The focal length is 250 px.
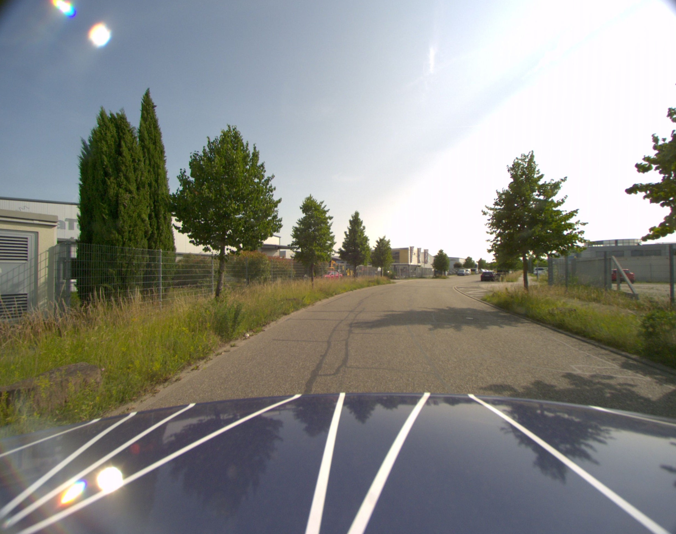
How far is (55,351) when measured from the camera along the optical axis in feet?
12.3

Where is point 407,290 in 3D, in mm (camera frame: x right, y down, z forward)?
(5073, 1730, 18102)

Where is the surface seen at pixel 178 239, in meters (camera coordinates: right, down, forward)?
(-4.15, -0.71, 6.64)

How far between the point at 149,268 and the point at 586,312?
44.4 feet

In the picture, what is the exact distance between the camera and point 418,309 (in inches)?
381

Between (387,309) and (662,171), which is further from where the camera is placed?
(387,309)

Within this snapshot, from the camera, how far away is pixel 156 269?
886cm

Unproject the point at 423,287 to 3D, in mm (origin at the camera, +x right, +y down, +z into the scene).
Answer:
(7473, 1780, 21650)

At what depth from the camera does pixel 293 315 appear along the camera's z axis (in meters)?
8.89

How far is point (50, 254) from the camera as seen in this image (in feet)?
21.6

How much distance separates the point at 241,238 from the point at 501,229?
9.88m

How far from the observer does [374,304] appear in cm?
1151

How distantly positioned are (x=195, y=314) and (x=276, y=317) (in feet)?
8.83

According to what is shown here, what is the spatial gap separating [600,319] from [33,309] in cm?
1352

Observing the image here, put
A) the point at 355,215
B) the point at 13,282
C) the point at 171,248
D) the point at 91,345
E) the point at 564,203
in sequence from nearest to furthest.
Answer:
the point at 91,345, the point at 13,282, the point at 564,203, the point at 171,248, the point at 355,215

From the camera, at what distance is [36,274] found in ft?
20.9

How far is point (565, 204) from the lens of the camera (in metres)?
8.65

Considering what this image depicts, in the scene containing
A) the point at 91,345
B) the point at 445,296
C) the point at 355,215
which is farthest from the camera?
the point at 355,215

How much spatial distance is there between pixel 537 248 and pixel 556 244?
3.00 ft

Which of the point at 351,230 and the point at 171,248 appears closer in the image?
the point at 171,248

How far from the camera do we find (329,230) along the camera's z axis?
49.6ft

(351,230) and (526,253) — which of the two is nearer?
(526,253)

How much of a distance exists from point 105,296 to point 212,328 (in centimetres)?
496
